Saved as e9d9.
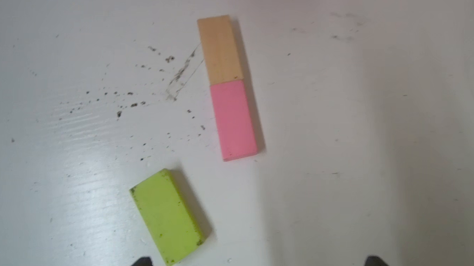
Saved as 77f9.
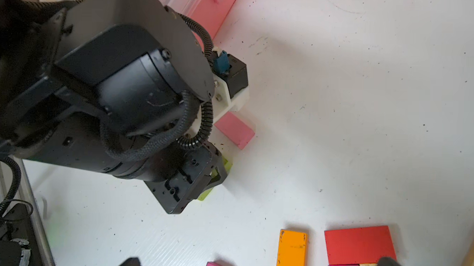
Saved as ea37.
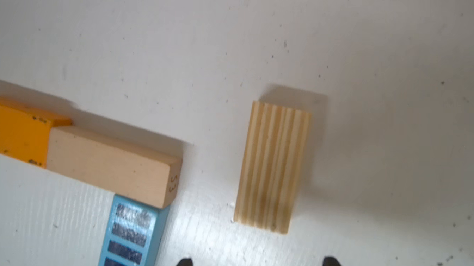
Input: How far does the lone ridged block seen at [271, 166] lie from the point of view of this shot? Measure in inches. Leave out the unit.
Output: 5.0
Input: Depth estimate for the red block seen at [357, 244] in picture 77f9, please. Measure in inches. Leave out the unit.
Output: 9.0
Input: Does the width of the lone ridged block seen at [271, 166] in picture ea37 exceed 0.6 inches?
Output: Yes.
